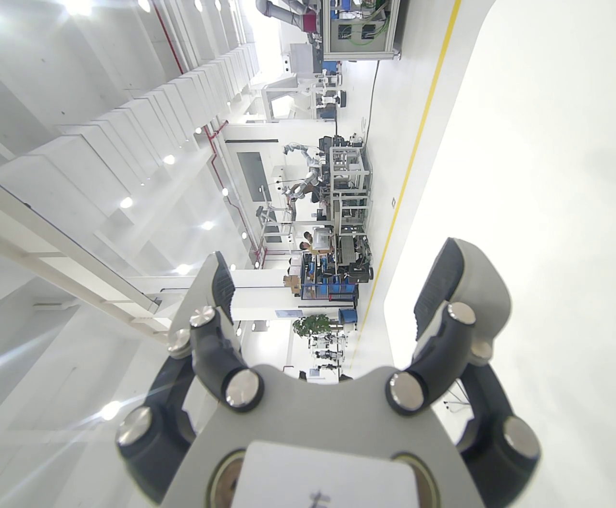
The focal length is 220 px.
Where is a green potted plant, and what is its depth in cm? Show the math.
Position in the image: (309, 325)
Opposite edges: (293, 329), (328, 321)
Apparent span = sqrt((328 - 293)^2 + (329 - 321)^2) = 36 px
Physical span ≈ 106.8 cm
Distance from the camera = focal length * physical span / apparent span = 220 * 106.8 / 36 = 652.7 cm
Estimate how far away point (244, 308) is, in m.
5.738
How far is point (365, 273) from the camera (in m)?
4.525
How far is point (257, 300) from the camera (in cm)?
580.5
